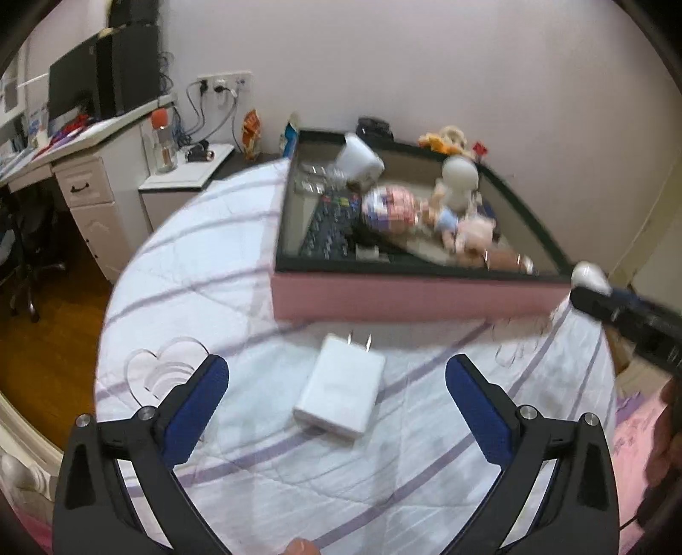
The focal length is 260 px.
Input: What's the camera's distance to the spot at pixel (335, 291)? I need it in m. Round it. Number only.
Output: 0.16
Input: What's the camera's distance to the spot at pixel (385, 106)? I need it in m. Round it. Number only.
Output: 0.92
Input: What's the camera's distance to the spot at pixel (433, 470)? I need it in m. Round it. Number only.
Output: 0.12
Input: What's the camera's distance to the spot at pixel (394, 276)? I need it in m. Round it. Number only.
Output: 0.15
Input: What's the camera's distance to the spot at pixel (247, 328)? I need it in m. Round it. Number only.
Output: 0.17
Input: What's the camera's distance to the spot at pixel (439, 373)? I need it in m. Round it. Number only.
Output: 0.16
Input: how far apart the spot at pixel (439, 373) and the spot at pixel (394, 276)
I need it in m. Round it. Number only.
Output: 0.08
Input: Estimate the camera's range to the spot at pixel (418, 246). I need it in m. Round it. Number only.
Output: 0.25
